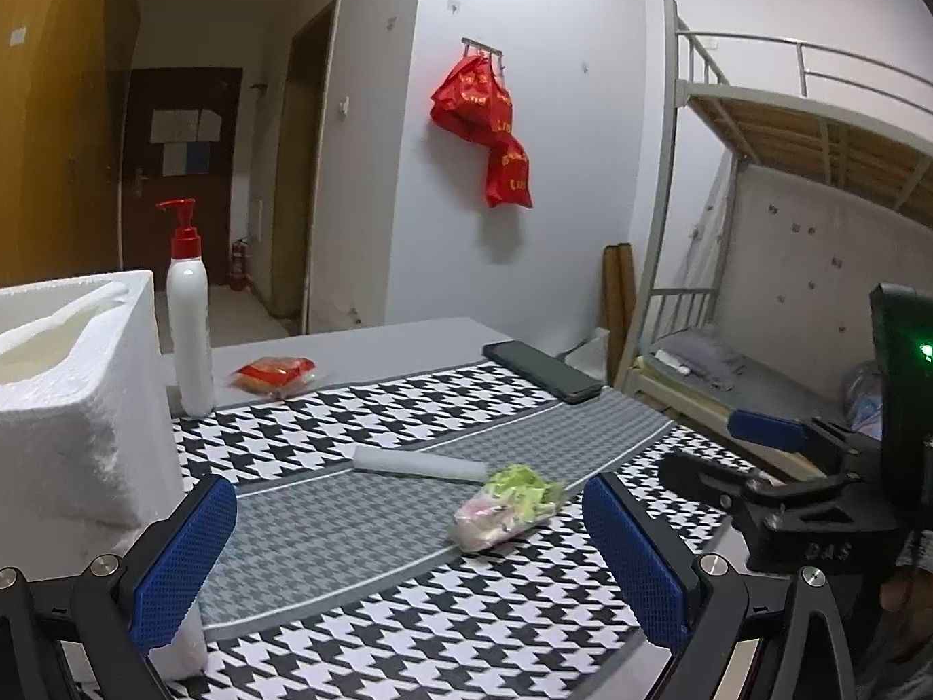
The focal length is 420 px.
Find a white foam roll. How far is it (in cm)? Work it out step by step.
Pixel: (369, 458)
Edge pixels: (353, 456), (489, 471)
Size in the image = sqrt((489 - 353)^2 + (471 - 456)^2) = 137 px
True size: about 10.8 cm
Depth = focal length * true size / size in the image = 420 * 10.8 / 137 = 33.1 cm
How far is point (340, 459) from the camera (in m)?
0.334
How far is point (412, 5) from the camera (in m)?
1.111
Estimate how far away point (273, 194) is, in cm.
262.7
